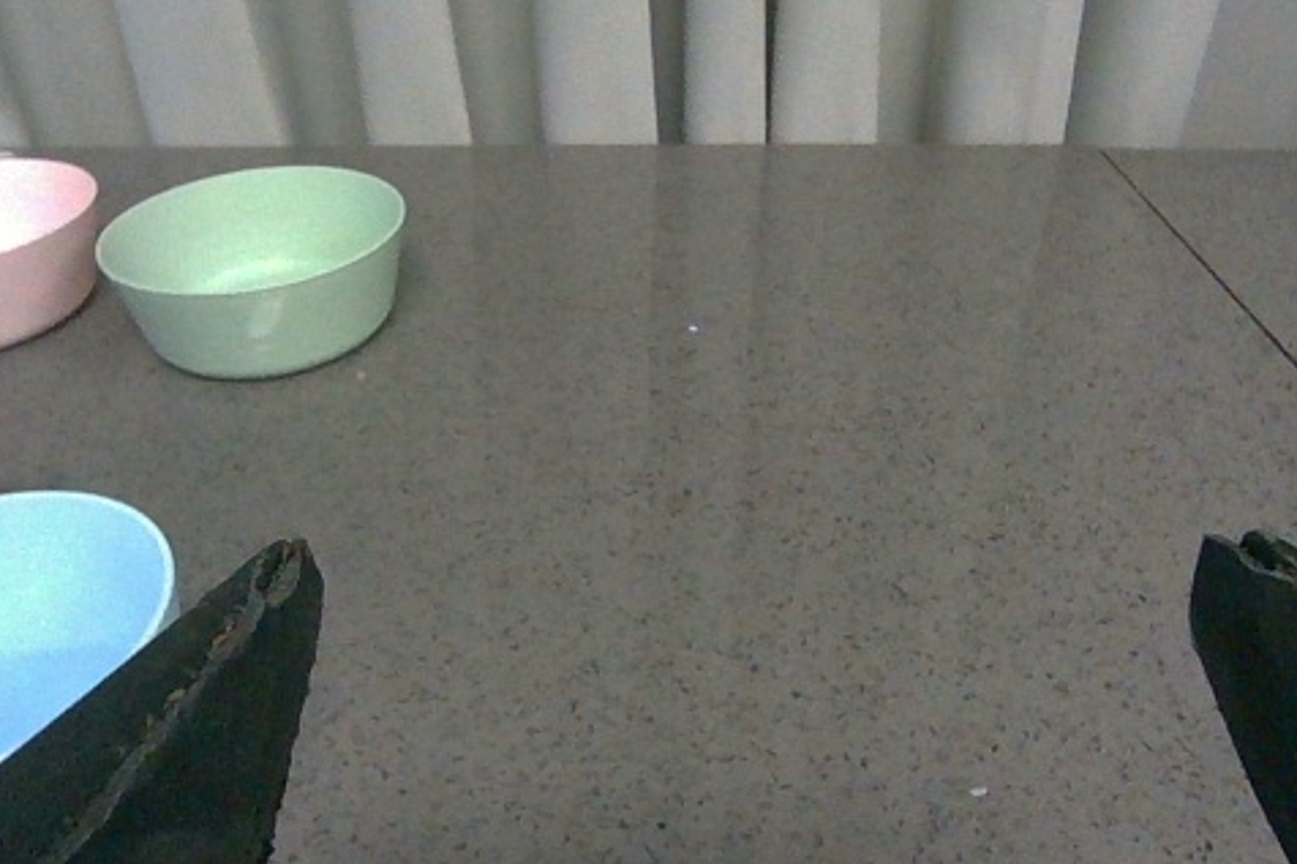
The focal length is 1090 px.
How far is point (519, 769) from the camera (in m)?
0.262
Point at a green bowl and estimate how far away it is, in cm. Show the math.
Location: (216, 312)
Endpoints: (104, 272), (396, 272)
Size in the image = 396 - 104 = 292 px
Real size: about 10.8 cm
Distance from the camera = focal length * real size / size in the image = 1090 * 10.8 / 292 = 40.3 cm
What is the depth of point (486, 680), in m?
0.286
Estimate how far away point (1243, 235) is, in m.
0.520
